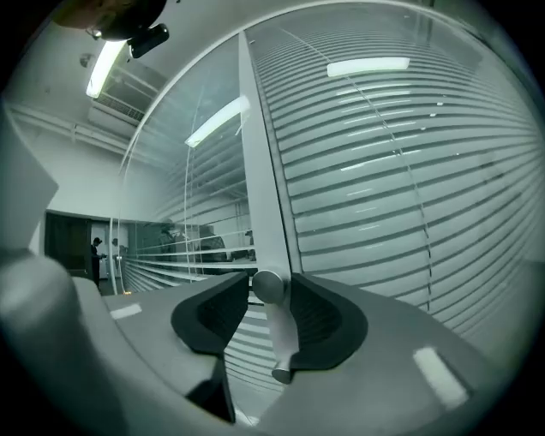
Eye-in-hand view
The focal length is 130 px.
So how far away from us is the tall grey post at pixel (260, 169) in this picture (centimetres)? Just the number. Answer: 12.7
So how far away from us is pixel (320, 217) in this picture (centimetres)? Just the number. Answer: 12.1
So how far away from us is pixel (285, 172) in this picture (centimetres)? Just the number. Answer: 13.5
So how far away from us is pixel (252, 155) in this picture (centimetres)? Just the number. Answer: 13.1
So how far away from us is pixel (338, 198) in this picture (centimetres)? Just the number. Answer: 12.5
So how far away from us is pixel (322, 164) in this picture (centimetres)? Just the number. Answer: 12.8
